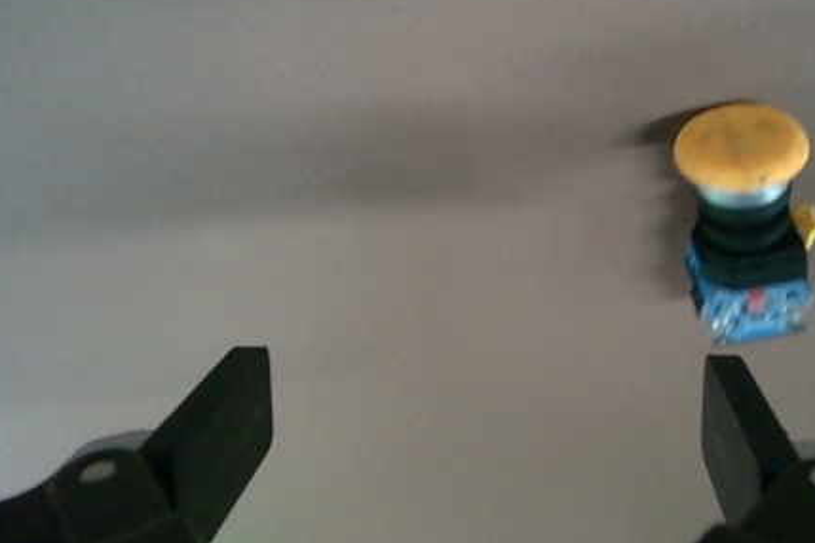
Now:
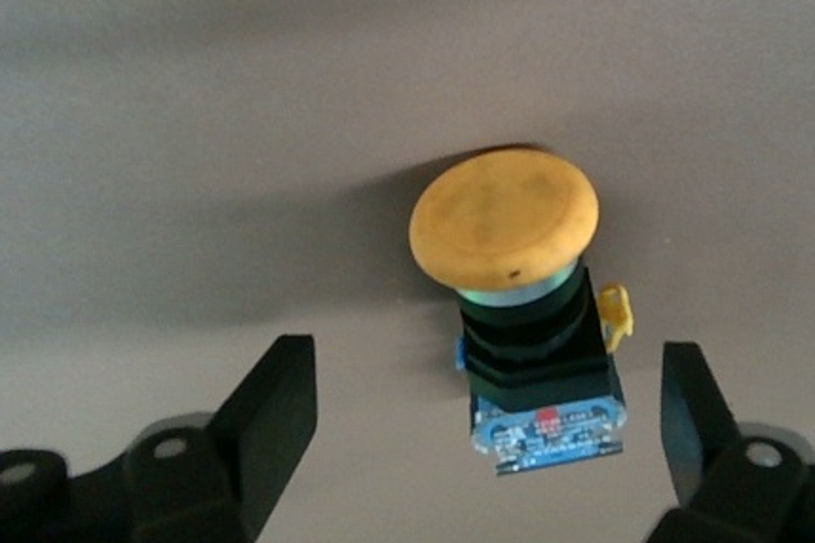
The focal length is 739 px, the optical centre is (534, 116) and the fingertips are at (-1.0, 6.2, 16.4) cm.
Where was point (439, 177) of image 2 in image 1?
[690, 122]
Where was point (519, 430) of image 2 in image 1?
[736, 306]
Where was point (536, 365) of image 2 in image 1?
[754, 255]
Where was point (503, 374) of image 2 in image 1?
[730, 261]
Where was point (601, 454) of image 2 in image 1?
[789, 334]
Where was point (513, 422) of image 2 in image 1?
[732, 299]
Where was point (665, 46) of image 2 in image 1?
out of view
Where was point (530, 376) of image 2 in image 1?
[748, 263]
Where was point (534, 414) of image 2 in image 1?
[748, 294]
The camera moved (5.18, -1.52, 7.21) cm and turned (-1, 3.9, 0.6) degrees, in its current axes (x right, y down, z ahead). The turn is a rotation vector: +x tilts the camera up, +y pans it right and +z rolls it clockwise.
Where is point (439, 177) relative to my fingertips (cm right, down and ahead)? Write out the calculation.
In image 1: (690, 122)
Lens distortion: small
With the camera's turn undone = (690, 122) rotated by (1, -3.9, -0.6) degrees = (638, 108)
Disparity in x = 638 - 439 = 199 px
Pixels from centre = 638 - 534 = 104 px
Depth = (focal length * move right - pixels from centre * move ahead) / disparity = (739 * 5.18 - 104 * 7.21) / 199 = (3828.02 - 749.84) / 199 = 3078.18 / 199 = 15.5 cm
Right of the camera = (x - centre x) * depth / focal length = (439 - 534) * 15.5 / 739 = -2.0 cm
Down from the camera = (y - centre y) * depth / focal length = (177 - 116) * 15.5 / 739 = 1.3 cm
Offset = (right, down, depth) - fingertips = (-2.0, 1.3, 15.5) - (-1.0, 6.2, 16.4) = (-1.0, -4.9, -0.9) cm
Between the fingers? no
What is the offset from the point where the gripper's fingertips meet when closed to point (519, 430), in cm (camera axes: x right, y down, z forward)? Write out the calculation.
In image 1: (736, 306)
Lens distortion: small
With the camera's turn undone = (736, 306) rotated by (1, -3.9, -0.6) degrees = (684, 288)
Disparity in x = 684 - 519 = 165 px
Pixels from centre = 684 - 534 = 150 px
Depth = (focal length * move right - pixels from centre * move ahead) / disparity = (739 * 5.18 - 150 * 7.21) / 165 = (3828.02 - 1081.5) / 165 = 2746.52 / 165 = 16.6 cm
Right of the camera = (x - centre x) * depth / focal length = (519 - 534) * 16.6 / 739 = -0.3 cm
Down from the camera = (y - centre y) * depth / focal length = (430 - 116) * 16.6 / 739 = 7.1 cm
Offset = (right, down, depth) - fingertips = (-0.3, 7.1, 16.6) - (-1.0, 6.2, 16.4) = (0.7, 0.9, 0.2) cm
Between the fingers? yes
